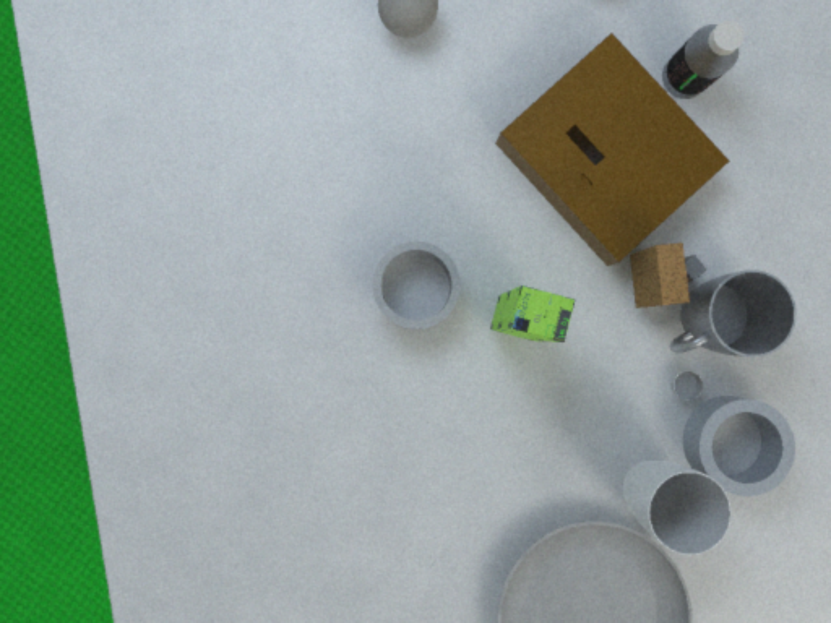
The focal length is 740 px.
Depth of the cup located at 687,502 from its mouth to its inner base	4.4 inches
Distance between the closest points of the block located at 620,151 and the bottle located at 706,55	1.0 inches
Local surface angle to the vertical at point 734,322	90 deg
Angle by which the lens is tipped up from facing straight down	2 deg
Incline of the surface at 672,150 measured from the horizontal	0 deg
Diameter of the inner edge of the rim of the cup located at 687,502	3.1 inches
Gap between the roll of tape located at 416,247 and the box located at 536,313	1.8 inches
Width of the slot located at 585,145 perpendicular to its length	0.6 inches
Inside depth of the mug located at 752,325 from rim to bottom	3.6 inches
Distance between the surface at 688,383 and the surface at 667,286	5.8 inches
